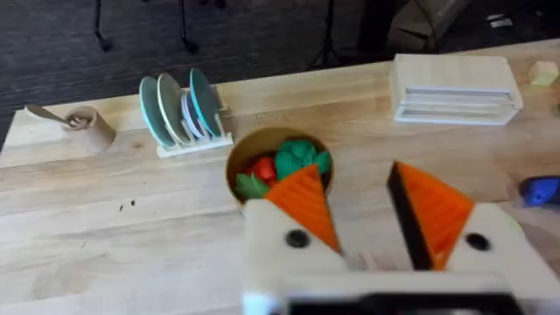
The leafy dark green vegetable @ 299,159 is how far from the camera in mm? 415
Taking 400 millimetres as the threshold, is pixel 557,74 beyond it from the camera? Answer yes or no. yes
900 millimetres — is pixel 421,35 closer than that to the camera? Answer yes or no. no
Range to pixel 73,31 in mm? 2206
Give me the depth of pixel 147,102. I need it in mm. 462
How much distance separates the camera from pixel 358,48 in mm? 1736
